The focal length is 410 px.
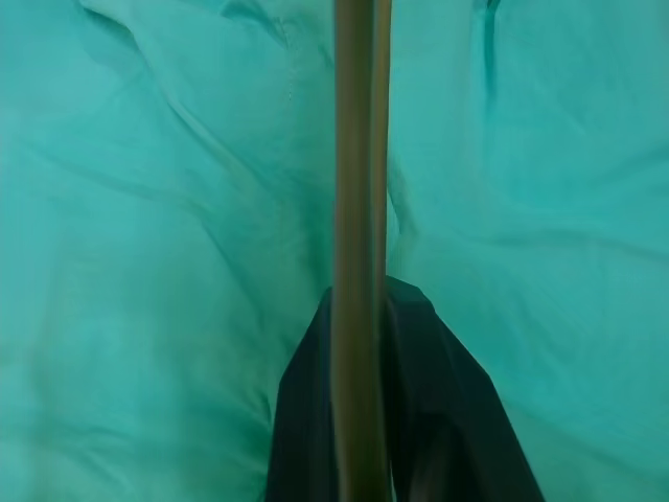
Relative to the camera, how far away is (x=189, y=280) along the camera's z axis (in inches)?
4.52

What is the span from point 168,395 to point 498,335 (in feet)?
0.28

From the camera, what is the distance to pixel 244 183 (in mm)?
120

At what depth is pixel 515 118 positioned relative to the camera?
0.401 ft

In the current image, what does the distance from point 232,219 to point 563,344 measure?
9.5cm

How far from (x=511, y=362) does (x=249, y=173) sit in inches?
3.47

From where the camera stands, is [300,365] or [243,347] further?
[243,347]

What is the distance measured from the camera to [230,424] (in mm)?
102

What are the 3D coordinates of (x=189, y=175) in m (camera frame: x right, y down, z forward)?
(-0.044, -0.023, 0.125)

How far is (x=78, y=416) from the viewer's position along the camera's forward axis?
0.11 meters

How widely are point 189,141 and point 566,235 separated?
0.372 ft

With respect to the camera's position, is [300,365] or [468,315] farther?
[468,315]

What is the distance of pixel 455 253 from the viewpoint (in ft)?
0.36

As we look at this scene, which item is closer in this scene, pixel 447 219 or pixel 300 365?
pixel 300 365

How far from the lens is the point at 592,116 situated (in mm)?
123

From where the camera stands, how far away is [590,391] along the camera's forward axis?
102 mm

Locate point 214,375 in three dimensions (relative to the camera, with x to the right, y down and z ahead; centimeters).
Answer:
(-3.1, 3.2, 10.5)

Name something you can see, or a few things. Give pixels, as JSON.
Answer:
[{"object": "wire", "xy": [355, 209]}]
